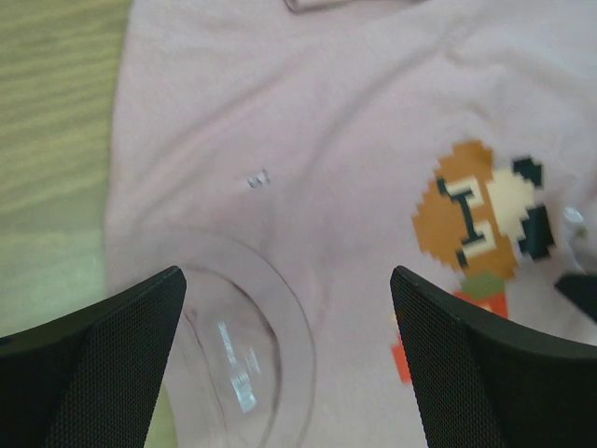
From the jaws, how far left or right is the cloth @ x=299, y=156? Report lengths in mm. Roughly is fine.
right by 6
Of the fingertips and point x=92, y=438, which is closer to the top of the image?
the fingertips
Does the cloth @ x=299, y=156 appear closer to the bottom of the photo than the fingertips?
no
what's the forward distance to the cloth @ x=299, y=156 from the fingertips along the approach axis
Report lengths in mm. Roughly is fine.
106
